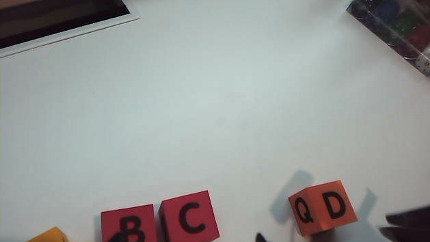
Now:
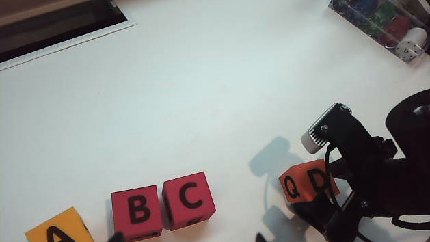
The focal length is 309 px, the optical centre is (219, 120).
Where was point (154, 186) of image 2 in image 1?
[151, 205]
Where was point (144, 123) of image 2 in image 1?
[143, 129]
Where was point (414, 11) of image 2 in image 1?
out of view
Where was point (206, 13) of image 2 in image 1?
[216, 10]
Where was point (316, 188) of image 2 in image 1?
[331, 214]
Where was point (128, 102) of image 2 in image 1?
[126, 104]
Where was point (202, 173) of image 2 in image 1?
[206, 192]
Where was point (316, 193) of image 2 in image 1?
[331, 220]
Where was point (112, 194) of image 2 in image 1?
[102, 213]
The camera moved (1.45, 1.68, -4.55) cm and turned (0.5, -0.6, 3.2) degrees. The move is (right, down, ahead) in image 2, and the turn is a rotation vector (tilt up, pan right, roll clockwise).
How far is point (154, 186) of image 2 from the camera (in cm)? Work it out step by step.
In image 1: (151, 205)
Lens distortion: small
Without the rotation = (151, 205) rotated by (-0.5, 0.6, -3.2) degrees = (159, 211)
Parallax in y = 211 - 186 = 25 px
Pixels from centre = 211 - 120 = 91 px
Depth = (focal length · move down - pixels from centre · move ahead) / parallax = (309 · 1.68 - 91 · (-4.55)) / 25 = (519.12 - (-414.05)) / 25 = 933.17 / 25 = 37.3 cm
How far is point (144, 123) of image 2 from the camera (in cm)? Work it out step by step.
In image 1: (143, 129)
Lens distortion: small
Without the rotation = (143, 129) rotated by (-0.5, 0.6, -3.2) degrees = (147, 136)
Parallax in y = 136 - 123 = 13 px
Pixels from centre = 136 - 120 = 16 px
Depth = (focal length · move down - pixels from centre · move ahead) / parallax = (309 · 1.68 - 16 · (-4.55)) / 13 = (519.12 - (-72.8)) / 13 = 591.92 / 13 = 45.5 cm
